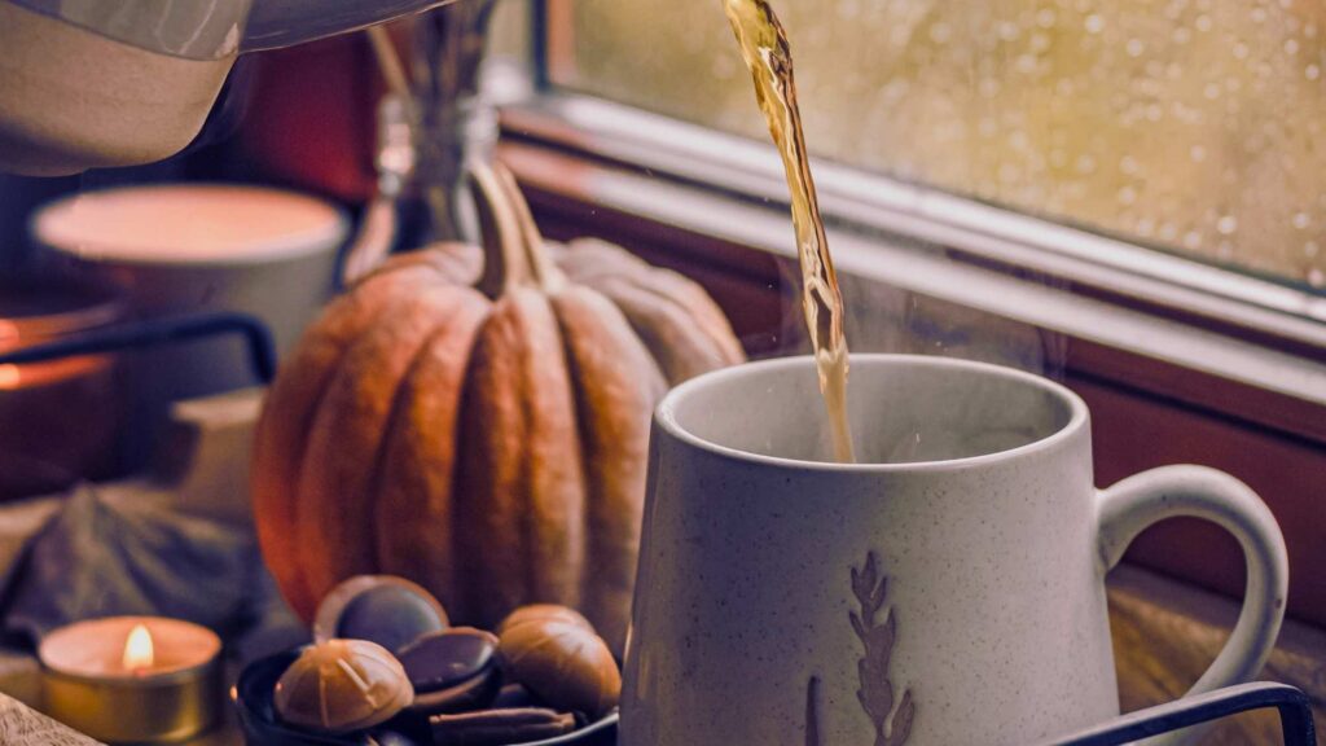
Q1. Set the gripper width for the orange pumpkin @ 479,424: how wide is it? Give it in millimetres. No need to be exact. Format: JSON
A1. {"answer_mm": 121}

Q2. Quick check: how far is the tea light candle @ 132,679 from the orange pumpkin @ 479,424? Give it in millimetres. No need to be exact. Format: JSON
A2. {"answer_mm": 99}

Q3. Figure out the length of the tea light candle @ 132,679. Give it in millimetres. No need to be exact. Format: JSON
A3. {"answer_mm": 40}

